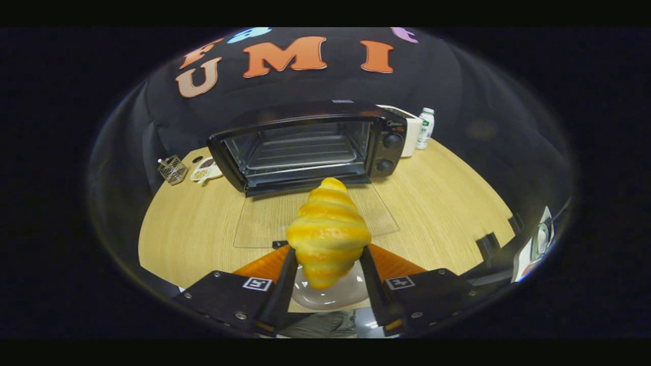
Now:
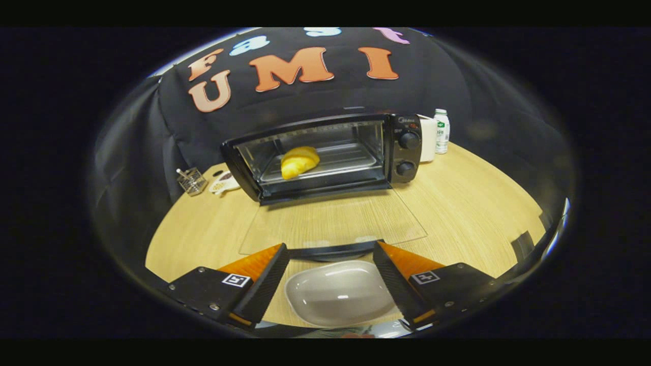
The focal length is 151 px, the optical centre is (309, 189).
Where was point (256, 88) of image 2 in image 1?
[244, 74]
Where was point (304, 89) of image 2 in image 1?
[293, 77]
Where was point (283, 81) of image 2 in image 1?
[273, 67]
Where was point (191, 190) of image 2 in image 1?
[172, 179]
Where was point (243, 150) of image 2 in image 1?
[230, 143]
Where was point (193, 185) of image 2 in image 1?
[174, 173]
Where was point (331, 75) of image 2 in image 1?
[324, 64]
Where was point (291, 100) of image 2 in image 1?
[277, 86]
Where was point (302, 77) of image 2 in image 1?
[294, 65]
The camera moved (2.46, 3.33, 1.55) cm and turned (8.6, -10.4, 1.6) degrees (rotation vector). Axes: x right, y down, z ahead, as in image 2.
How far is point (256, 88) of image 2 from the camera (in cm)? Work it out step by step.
Same point in image 1: (244, 74)
Lens distortion: too large to triangulate
Depth ≈ 69.4 cm
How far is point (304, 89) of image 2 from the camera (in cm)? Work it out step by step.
Same point in image 1: (293, 77)
Lens distortion: too large to triangulate
Depth ≈ 70.3 cm
